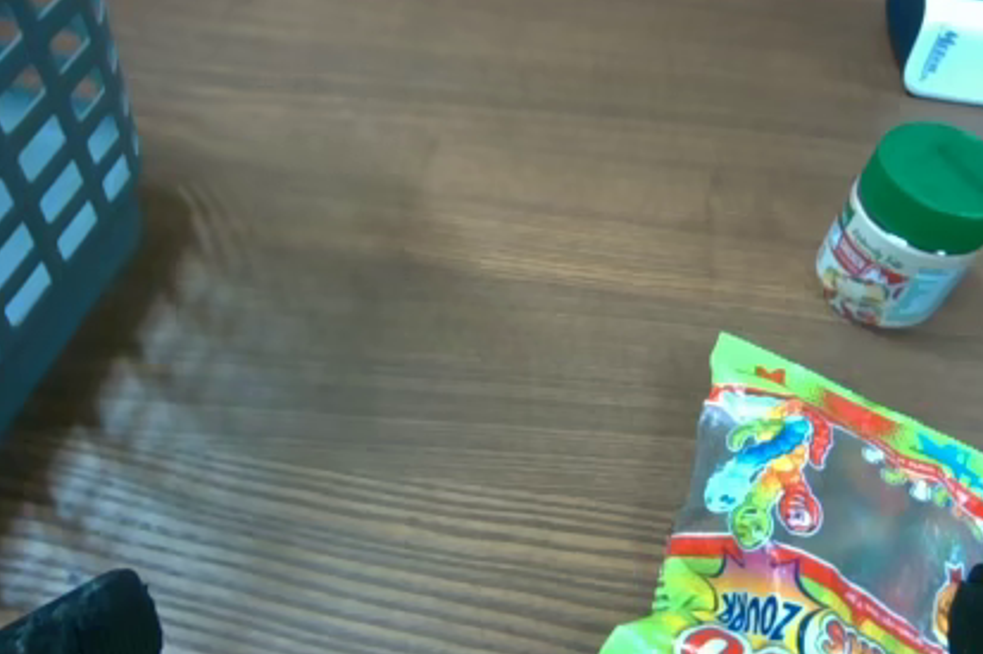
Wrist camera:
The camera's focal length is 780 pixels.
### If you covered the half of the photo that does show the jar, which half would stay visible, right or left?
left

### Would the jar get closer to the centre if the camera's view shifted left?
no

